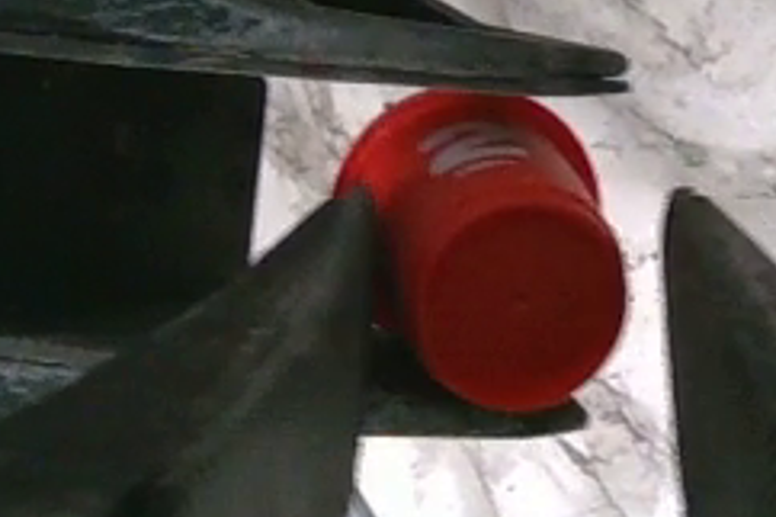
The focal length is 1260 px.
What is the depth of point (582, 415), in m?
0.15
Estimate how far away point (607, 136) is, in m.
0.37
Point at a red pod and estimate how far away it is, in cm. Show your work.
Pixel: (508, 264)
Edges: (392, 284), (597, 211)
Size in the image = √((597 − 392)² + (284 − 211)²) = 218 px
True size ≈ 2.4 cm
Depth = focal length × true size / size in the image = 1260 × 2.4 / 218 = 13.9 cm
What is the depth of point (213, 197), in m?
0.20
